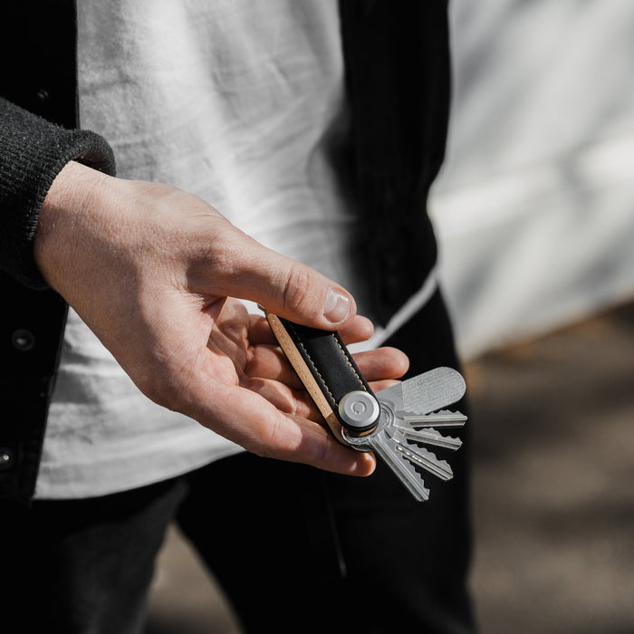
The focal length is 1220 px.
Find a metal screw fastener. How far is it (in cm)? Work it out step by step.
Location: (359, 408)
Opposite edges: (339, 404), (379, 413)
Span in the image = sqrt((379 - 339)^2 + (413 - 404)^2) = 41 px
Real span ≈ 2.0 cm
Depth = focal length * real span / span in the image = 1220 * 2.0 / 41 = 59.5 cm
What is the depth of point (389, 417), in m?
0.592
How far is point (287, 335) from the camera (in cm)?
60.5
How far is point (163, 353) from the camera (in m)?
0.552
